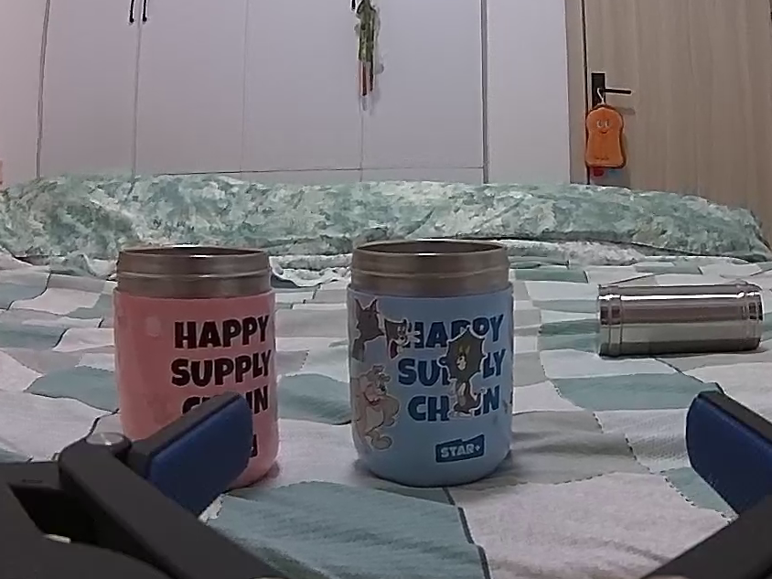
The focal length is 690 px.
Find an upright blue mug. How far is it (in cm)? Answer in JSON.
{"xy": [432, 360], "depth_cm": 30.8}
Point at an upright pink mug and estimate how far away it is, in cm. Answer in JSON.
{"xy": [196, 350], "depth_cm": 28.7}
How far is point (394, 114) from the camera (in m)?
2.422
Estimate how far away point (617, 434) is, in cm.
35.9
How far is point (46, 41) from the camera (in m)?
2.317
